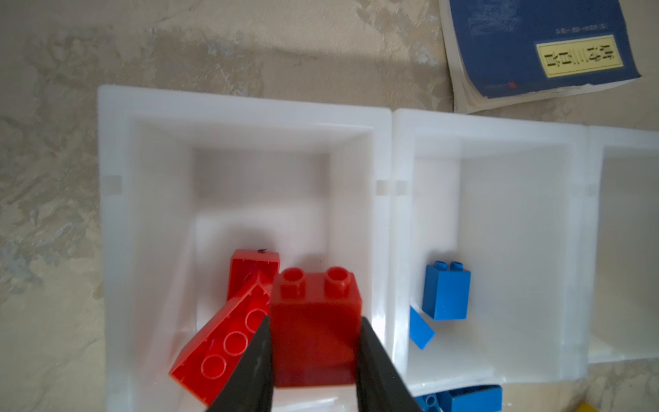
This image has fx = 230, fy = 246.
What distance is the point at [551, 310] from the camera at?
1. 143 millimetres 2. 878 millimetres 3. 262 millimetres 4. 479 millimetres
1.
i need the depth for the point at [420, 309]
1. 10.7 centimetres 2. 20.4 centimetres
2.
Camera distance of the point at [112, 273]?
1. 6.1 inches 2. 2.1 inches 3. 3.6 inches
3.
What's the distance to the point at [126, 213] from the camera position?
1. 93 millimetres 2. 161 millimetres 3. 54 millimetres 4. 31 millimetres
1.
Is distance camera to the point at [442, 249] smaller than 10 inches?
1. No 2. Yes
2.
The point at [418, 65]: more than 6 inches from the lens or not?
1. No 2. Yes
2.
